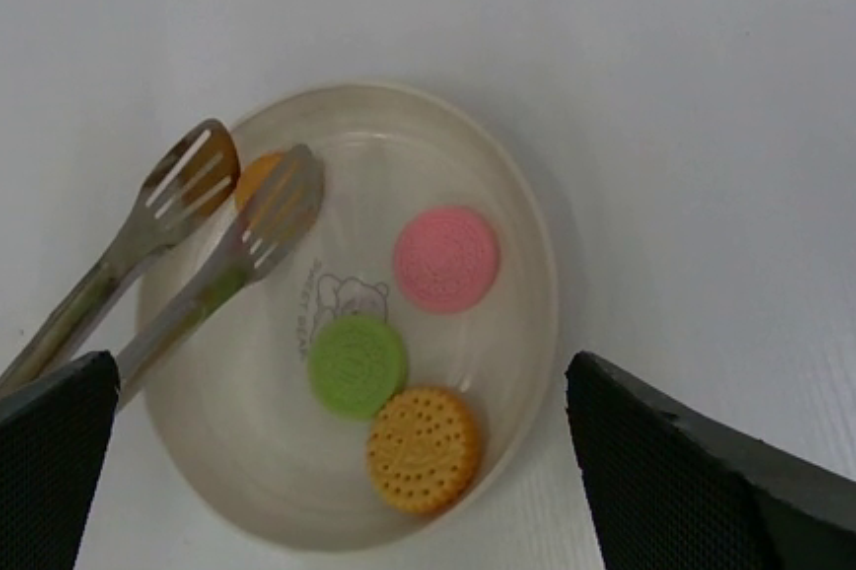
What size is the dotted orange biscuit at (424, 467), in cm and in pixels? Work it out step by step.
Actual size ≈ 4.7 cm
Edges: (424, 387), (424, 513)
Apparent size = 513 - 387 = 126 px
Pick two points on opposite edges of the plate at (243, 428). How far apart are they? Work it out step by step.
Actual size ≈ 18.9 cm
Edges: (294, 548), (447, 106)
Apparent size = √((447 - 294)² + (548 - 106)²) = 468 px
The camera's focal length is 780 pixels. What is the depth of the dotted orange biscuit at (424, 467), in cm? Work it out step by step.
Depth = focal length × actual size / apparent size = 780 × 4.7 / 126 = 29.1 cm
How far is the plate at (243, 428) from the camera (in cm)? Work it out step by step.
Depth = focal length × actual size / apparent size = 780 × 18.9 / 468 = 31.5 cm
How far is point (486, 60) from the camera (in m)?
0.333
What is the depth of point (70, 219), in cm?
43.2
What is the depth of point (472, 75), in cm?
33.5
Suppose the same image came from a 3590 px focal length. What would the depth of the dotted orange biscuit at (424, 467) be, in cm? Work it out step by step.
Depth = focal length × actual size / apparent size = 3590 × 4.7 / 126 = 133.9 cm
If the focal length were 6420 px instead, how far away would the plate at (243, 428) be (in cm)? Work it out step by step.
Depth = focal length × actual size / apparent size = 6420 × 18.9 / 468 = 259.3 cm
